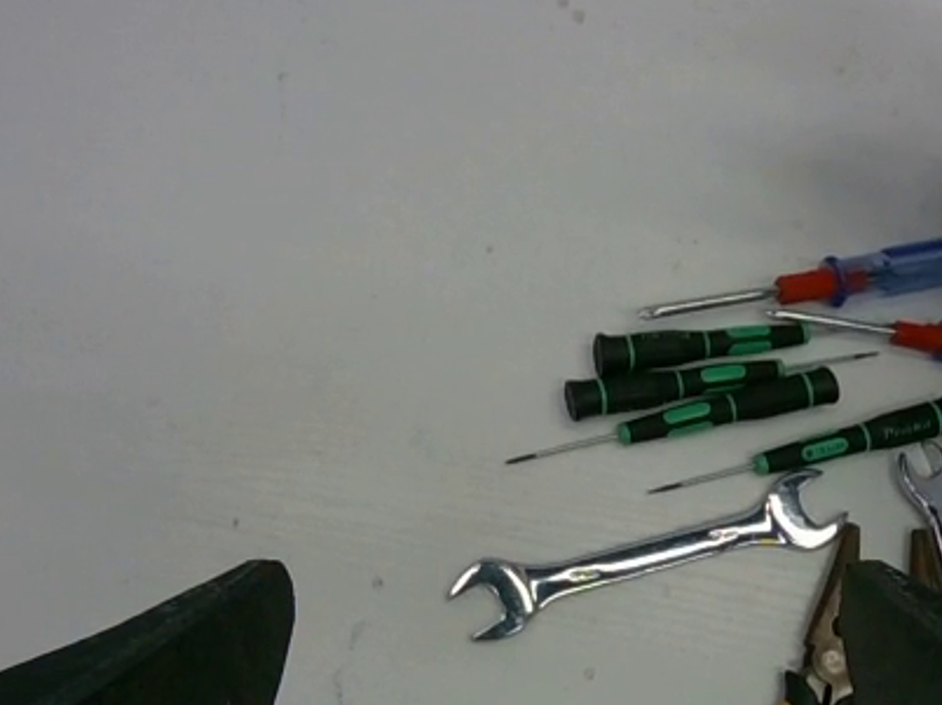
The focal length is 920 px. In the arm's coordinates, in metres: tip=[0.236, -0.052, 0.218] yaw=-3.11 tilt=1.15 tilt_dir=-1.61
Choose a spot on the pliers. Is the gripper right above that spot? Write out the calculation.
Pliers: pixel (818, 694)
Spot straight below the gripper: (502, 663)
Gap right in the picture: about 0.128 m
Gap up in the picture: about -0.012 m
Picture right, in the arm's axes = (cos(yaw), sin(yaw)) = (cos(-3.11), sin(-3.11)) = (-1.000, -0.032)
Picture up, in the arm's axes = (-sin(yaw), cos(yaw)) = (0.032, -1.000)
Move = gap right * picture right + gap up * picture up = 0.128 * (-1.000, -0.032) + (-0.012) * (0.032, -1.000) = (-0.128, 0.008) m
New position = tip + move = (0.236, -0.052) + (-0.128, 0.008) = (0.108, -0.044) m
Distance to move = sqrt((-0.128)^2 + 0.008^2) = 0.128 m
Lined up (within 0.02 m)? 0.128 >= 0.02, so no
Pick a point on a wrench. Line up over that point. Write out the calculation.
Wrench: pixel (776, 523)
Spot straight below the gripper: (502, 663)
Gap right in the picture: about 0.115 m
Gap up in the picture: about 0.058 m
Picture right, in the arm's axes = (cos(yaw), sin(yaw)) = (cos(-3.11), sin(-3.11)) = (-1.000, -0.032)
Picture up, in the arm's axes = (-sin(yaw), cos(yaw)) = (0.032, -1.000)
Move = gap right * picture right + gap up * picture up = 0.115 * (-1.000, -0.032) + 0.058 * (0.032, -1.000) = (-0.113, -0.062) m
New position = tip + move = (0.236, -0.052) + (-0.113, -0.062) = (0.123, -0.114) m
Distance to move = sqrt((-0.113)^2 + (-0.062)^2) = 0.129 m
Already lined up (within 0.02 m)? 0.129 >= 0.02, so no
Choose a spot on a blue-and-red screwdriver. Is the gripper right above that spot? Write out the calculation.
Blue-and-red screwdriver: pixel (903, 268)
Spot straight below the gripper: (502, 663)
Gap right in the picture: about 0.178 m
Gap up in the picture: about 0.176 m
Picture right, in the arm's axes = (cos(yaw), sin(yaw)) = (cos(-3.11), sin(-3.11)) = (-1.000, -0.032)
Picture up, in the arm's axes = (-sin(yaw), cos(yaw)) = (0.032, -1.000)
Move = gap right * picture right + gap up * picture up = 0.178 * (-1.000, -0.032) + 0.176 * (0.032, -1.000) = (-0.172, -0.182) m
New position = tip + move = (0.236, -0.052) + (-0.172, -0.182) = (0.064, -0.234) m
Distance to move = sqrt((-0.172)^2 + (-0.182)^2) = 0.250 m
Lined up (within 0.02 m)? 0.250 >= 0.02, so no
